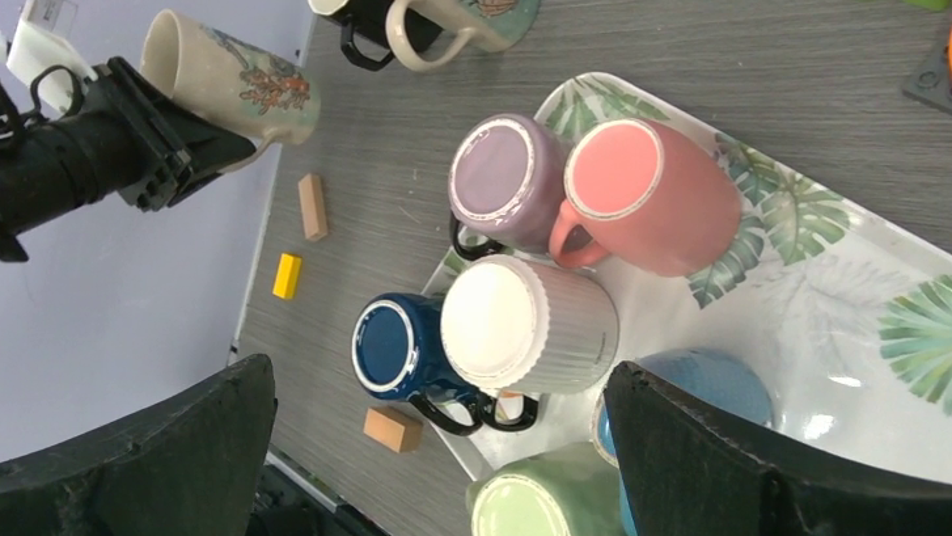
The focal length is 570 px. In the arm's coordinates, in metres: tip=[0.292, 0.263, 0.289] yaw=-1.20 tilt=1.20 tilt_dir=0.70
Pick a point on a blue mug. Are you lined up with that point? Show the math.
Blue mug: pixel (405, 371)
Going straight down, the gripper lands at: (722, 399)
Error right in the image ≈ -0.191 m
Error up in the image ≈ 0.024 m
Image right, in the arm's axes = (cos(yaw), sin(yaw)) = (cos(-1.20), sin(-1.20)) = (0.362, -0.932)
Image up, in the arm's axes = (-sin(yaw), cos(yaw)) = (0.932, 0.362)
Move = error right × image right + error up × image up = -0.191 × (0.362, -0.932) + 0.024 × (0.932, 0.362) = (-0.047, 0.187) m
Goal = tip + move = (0.292, 0.263) + (-0.047, 0.187) = (0.245, 0.450) m
Distance to move = √((-0.047)² + 0.187²) = 0.193 m
Lined up (within 0.02 m)? 0.193 ≥ 0.02, so no
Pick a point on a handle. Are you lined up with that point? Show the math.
Handle: pixel (409, 57)
Going straight down, the gripper lands at: (722, 399)
Error right in the image ≈ -0.164 m
Error up in the image ≈ 0.254 m
Image right, in the arm's axes = (cos(yaw), sin(yaw)) = (cos(-1.20), sin(-1.20)) = (0.362, -0.932)
Image up, in the arm's axes = (-sin(yaw), cos(yaw)) = (0.932, 0.362)
Move = error right × image right + error up × image up = -0.164 × (0.362, -0.932) + 0.254 × (0.932, 0.362) = (0.177, 0.245) m
Goal = tip + move = (0.292, 0.263) + (0.177, 0.245) = (0.469, 0.508) m
Distance to move = √(0.177² + 0.245²) = 0.302 m
Lined up (within 0.02 m)? 0.302 ≥ 0.02, so no
